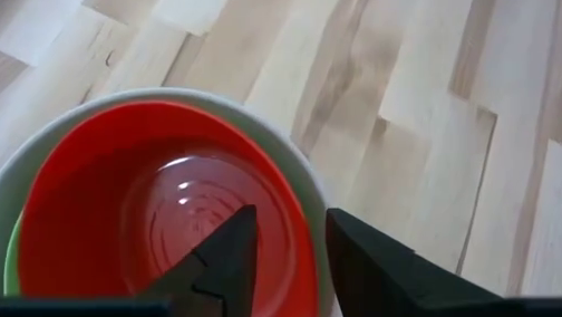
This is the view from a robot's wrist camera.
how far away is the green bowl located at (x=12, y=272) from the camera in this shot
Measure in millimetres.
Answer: That's 137 millimetres.
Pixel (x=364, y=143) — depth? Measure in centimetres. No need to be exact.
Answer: Depth: 25 centimetres.
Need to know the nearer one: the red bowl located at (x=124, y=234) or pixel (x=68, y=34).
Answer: It looks like the red bowl located at (x=124, y=234) is nearer.
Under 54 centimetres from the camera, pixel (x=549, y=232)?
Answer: Yes
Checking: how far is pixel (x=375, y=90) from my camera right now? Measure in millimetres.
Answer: Approximately 267 millimetres.
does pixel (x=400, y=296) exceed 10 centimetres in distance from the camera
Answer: No
